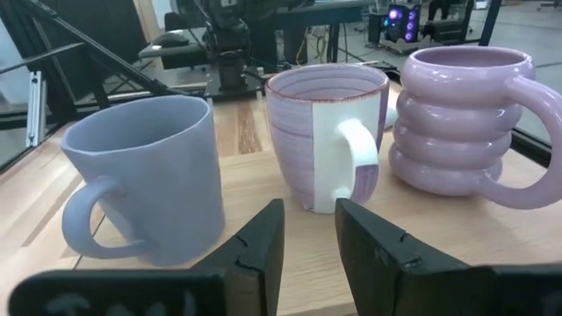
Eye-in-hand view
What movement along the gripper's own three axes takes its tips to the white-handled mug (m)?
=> right: 0.018, up: 0.002 and forward: 0.075
